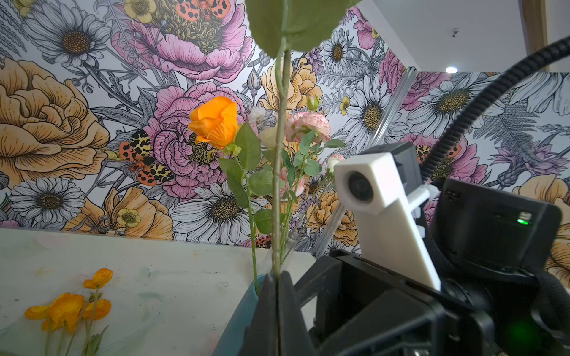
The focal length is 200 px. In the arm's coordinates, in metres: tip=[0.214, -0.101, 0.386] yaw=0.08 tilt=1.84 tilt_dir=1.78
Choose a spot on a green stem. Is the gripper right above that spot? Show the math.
Green stem: pixel (276, 244)
Where the gripper would land: (276, 286)
Error right in the picture ≈ -0.006 m
Error up in the picture ≈ 0.009 m
Picture right, in the arm's axes = (cos(yaw), sin(yaw)) = (cos(0.08), sin(0.08)) = (0.997, 0.080)
Picture up, in the arm's axes = (-sin(yaw), cos(yaw)) = (-0.080, 0.997)
Move = error right × picture right + error up × picture up = -0.006 × (0.997, 0.080) + 0.009 × (-0.080, 0.997) = (-0.007, 0.008) m
Goal = tip + move = (0.214, -0.101) + (-0.007, 0.008) = (0.207, -0.093) m
Distance to move = √((-0.007)² + 0.008²) = 0.011 m
Lined up (within 0.02 m)? 0.011 < 0.02, so yes
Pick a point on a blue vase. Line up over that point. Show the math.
Blue vase: pixel (228, 341)
Where the gripper would land: (276, 286)
Error right in the picture ≈ 0.034 m (measured in the arm's xy plane; from this camera angle, the point appears left of the landing spot)
Error up in the picture ≈ 0.191 m (measured in the arm's xy plane; from this camera angle, the point appears below the landing spot)
Picture right, in the arm's axes = (cos(yaw), sin(yaw)) = (cos(0.08), sin(0.08)) = (0.997, 0.080)
Picture up, in the arm's axes = (-sin(yaw), cos(yaw)) = (-0.080, 0.997)
Move = error right × picture right + error up × picture up = 0.034 × (0.997, 0.080) + 0.191 × (-0.080, 0.997) = (0.019, 0.193) m
Goal = tip + move = (0.214, -0.101) + (0.019, 0.193) = (0.233, 0.092) m
Distance to move = √(0.019² + 0.193²) = 0.194 m
Lined up already (within 0.02 m)? 0.194 ≥ 0.02, so no
